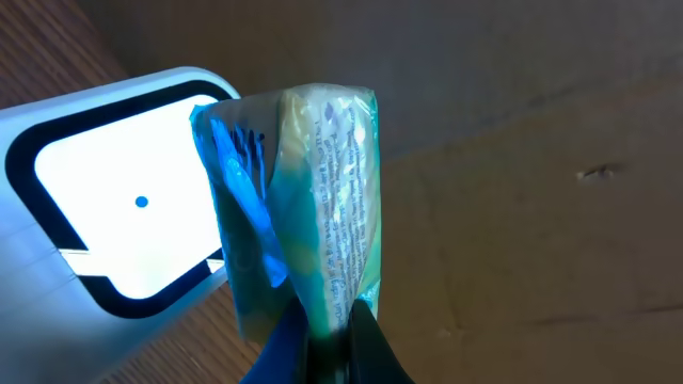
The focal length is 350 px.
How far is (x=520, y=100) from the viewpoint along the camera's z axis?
0.549 ft

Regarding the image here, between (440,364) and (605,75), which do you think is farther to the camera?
(440,364)

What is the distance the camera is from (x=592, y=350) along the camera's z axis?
0.22 meters

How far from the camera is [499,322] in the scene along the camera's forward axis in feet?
0.76

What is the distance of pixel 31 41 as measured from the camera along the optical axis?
175 millimetres

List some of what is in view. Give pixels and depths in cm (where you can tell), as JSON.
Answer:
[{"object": "scanner", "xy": [118, 203], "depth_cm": 11.7}, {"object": "film-wrapped packet", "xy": [311, 203]}]

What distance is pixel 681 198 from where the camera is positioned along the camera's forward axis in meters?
0.16

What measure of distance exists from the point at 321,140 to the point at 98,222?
0.09m

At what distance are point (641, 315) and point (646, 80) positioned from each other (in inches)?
5.32

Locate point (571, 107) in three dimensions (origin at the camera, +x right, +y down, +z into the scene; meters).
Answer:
(0.110, -0.039, 0.161)

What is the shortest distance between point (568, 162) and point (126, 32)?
0.27m

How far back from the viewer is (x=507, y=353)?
0.793 feet

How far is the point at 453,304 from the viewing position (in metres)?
0.24

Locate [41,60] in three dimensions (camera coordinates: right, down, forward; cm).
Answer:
(-15.3, -6.7, 17.6)

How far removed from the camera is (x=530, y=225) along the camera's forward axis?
193 mm

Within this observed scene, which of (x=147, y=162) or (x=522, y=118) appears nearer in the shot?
(x=147, y=162)

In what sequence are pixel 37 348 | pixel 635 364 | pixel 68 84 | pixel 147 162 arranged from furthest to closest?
pixel 635 364 → pixel 68 84 → pixel 147 162 → pixel 37 348
